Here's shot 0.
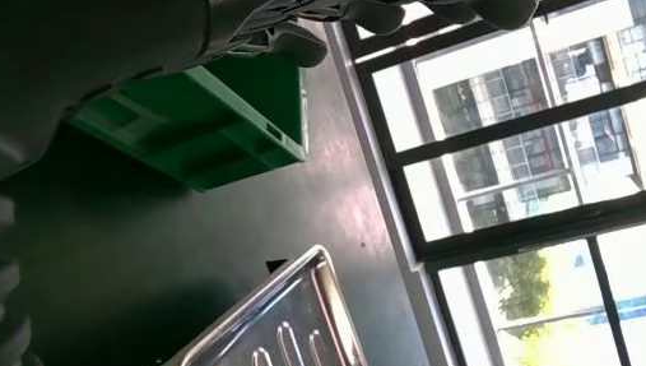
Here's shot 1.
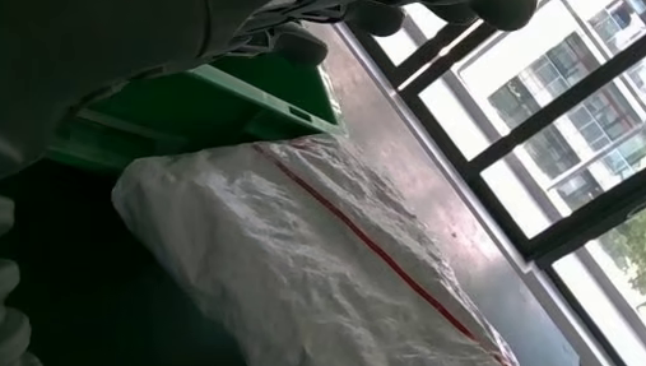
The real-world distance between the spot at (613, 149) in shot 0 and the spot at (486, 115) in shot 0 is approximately 0.70 m.
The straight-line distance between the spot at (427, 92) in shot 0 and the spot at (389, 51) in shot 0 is 0.32 m.
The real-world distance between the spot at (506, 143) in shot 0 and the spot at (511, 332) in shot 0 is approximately 1.13 m.
